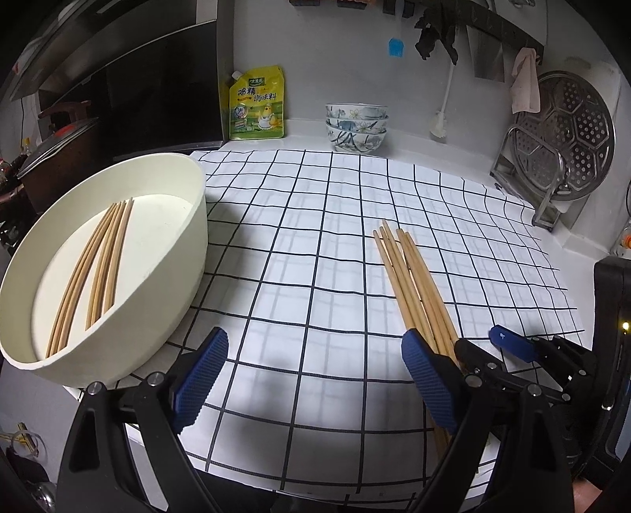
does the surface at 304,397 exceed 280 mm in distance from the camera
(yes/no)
No
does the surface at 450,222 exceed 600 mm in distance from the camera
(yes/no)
No
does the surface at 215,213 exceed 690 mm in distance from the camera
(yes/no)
No
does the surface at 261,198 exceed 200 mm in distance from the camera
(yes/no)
Yes
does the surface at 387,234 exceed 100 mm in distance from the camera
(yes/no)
Yes
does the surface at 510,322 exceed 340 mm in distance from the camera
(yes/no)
No
